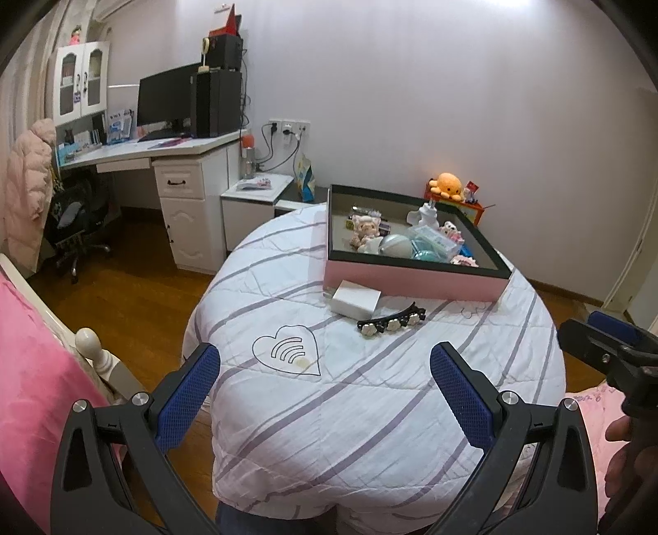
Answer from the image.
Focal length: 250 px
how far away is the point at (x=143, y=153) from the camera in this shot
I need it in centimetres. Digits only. 91.5
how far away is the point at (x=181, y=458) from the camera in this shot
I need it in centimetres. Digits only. 59.1
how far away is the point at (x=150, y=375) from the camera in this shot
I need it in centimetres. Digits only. 81.7
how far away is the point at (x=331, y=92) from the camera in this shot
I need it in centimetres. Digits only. 113.4
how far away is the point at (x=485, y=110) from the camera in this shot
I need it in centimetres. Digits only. 101.1
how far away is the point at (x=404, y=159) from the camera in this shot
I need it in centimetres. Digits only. 130.5
